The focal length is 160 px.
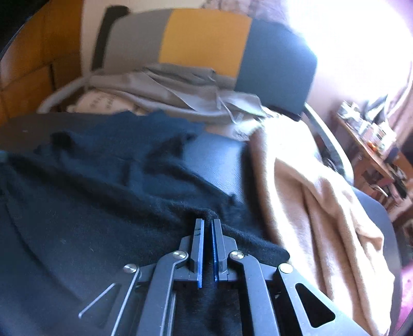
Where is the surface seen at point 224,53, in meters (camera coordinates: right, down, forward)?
(0.083, -0.568, 0.539)

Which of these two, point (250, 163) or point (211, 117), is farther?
point (211, 117)

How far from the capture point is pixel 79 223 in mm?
124

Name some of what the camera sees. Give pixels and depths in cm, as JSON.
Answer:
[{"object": "beige blanket", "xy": [322, 196], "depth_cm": 16.7}]

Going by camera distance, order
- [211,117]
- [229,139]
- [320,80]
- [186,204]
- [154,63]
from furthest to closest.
1. [320,80]
2. [154,63]
3. [211,117]
4. [229,139]
5. [186,204]

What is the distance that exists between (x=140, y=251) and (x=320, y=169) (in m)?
0.24

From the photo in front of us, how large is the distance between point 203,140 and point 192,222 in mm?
147

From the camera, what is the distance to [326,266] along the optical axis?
12.9 cm

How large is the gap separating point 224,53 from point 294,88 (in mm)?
366

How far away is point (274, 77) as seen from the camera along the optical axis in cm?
56.8

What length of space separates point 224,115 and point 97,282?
488mm

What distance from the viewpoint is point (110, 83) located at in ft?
1.65

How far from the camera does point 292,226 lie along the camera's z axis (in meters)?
0.16

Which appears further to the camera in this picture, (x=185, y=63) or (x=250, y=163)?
(x=185, y=63)

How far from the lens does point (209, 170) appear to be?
20.9 centimetres

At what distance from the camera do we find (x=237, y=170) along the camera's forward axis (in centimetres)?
22.2

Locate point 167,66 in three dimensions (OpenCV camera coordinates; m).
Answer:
(-0.166, -0.493, 0.542)

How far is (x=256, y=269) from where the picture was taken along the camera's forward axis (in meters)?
0.06
